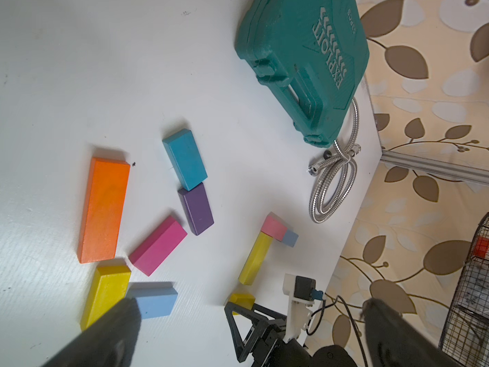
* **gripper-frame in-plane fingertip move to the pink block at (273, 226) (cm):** 3.9 to the right, 17.0 down
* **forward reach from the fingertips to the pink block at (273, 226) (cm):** 27.4
